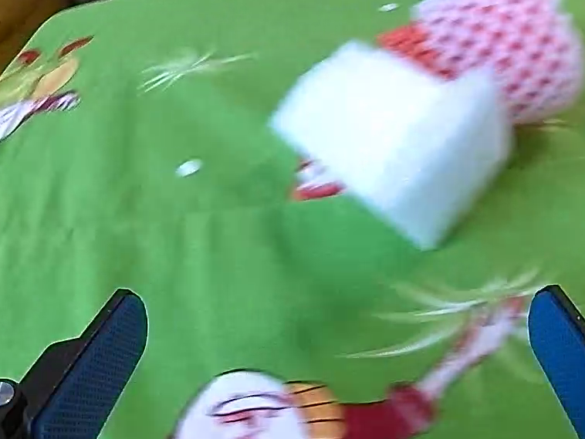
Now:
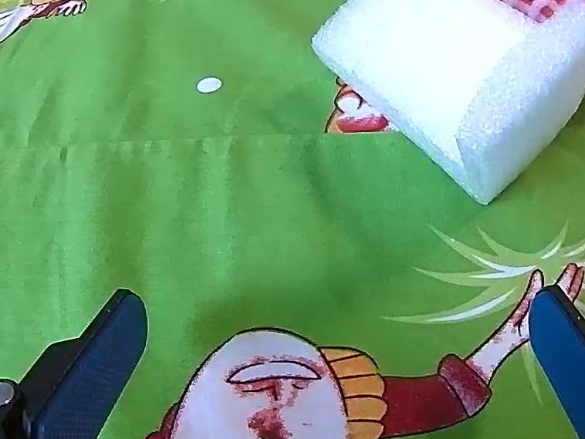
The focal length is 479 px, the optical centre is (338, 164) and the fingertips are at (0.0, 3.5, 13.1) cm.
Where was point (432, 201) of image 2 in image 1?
[381, 253]
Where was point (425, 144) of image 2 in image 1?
[367, 204]
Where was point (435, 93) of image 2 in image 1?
[368, 160]
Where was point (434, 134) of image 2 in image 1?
[371, 195]
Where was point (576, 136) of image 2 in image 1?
[519, 175]
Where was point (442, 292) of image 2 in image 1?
[389, 330]
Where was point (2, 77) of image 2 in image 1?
[11, 169]
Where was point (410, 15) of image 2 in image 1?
[347, 90]
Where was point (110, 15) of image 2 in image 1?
[101, 106]
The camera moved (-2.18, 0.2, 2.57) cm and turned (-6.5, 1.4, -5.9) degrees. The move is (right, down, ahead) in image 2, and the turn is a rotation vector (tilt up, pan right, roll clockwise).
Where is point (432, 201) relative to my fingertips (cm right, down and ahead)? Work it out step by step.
In image 1: (381, 253)
Lens distortion: small
Without the rotation = (381, 253) rotated by (6.5, -1.4, 5.9) degrees = (362, 201)
Shift in x = 362 - 432 = -70 px
Pixels from centre = 362 - 338 = 24 px
Depth = (focal length * move right - pixels from centre * move ahead) / shift = (479 * (-2.18) - 24 * 2.57) / (-70) = (-1044.22 - 61.68) / (-70) = -1105.9 / (-70) = 15.8 cm
Right of the camera = (x - centre x) * depth / focal length = (432 - 338) * 15.8 / 479 = 3.1 cm
Down from the camera = (y - centre y) * depth / focal length = (201 - 164) * 15.8 / 479 = 1.2 cm
From the fingertips = (right, down, depth) - fingertips = (3.1, 1.2, 15.8) - (0.0, 3.5, 13.1) = (3.1, -2.3, 2.7) cm
Would closing now pinch that exact spot? no
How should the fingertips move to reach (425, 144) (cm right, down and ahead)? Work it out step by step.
In image 1: (367, 204)
Lens distortion: small
Without the rotation = (367, 204) rotated by (6.5, -1.4, 5.9) degrees = (354, 152)
Shift in x = 354 - 425 = -71 px
Pixels from centre = 354 - 338 = 16 px
Depth = (focal length * move right - pixels from centre * move ahead) / shift = (479 * (-2.18) - 16 * 2.57) / (-71) = (-1044.22 - 41.12) / (-71) = -1085.34 / (-71) = 15.3 cm
Right of the camera = (x - centre x) * depth / focal length = (425 - 338) * 15.3 / 479 = 2.8 cm
Down from the camera = (y - centre y) * depth / focal length = (144 - 164) * 15.3 / 479 = -0.6 cm
From the fingertips = (right, down, depth) - fingertips = (2.8, -0.6, 15.3) - (0.0, 3.5, 13.1) = (2.8, -4.1, 2.2) cm
Would closing now pinch that exact spot? no
